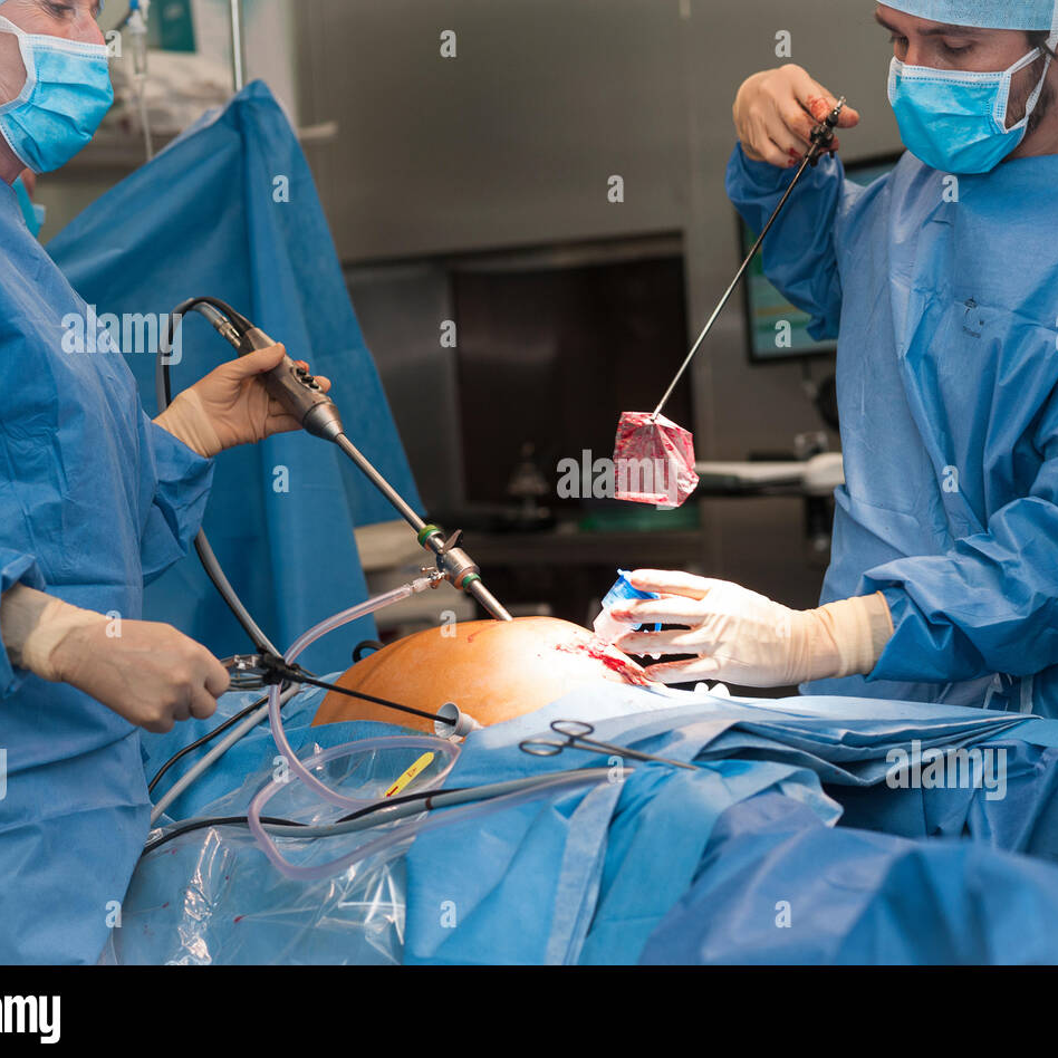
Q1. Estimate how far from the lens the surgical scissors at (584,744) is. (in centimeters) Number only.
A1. 144.7

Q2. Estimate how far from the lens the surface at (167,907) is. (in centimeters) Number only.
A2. 150.0

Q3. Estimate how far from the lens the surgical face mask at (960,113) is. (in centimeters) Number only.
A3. 168.6

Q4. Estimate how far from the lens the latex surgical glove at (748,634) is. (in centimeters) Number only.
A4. 159.4

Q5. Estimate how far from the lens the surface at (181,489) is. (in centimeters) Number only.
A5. 174.4

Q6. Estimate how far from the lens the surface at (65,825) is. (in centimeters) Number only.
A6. 145.1

